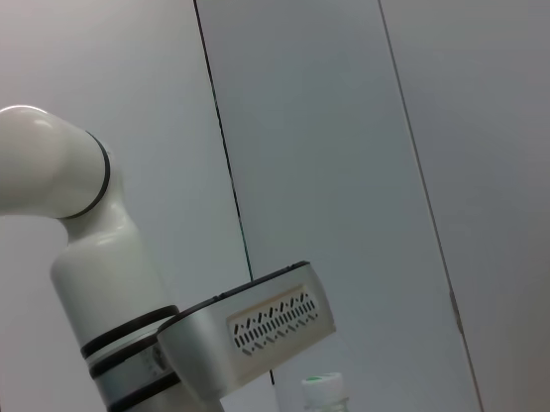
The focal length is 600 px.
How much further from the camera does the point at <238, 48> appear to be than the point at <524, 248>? 0.417 m
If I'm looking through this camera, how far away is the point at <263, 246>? 1.005 m
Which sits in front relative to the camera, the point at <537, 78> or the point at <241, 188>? the point at <537, 78>
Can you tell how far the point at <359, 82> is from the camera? 0.796 m
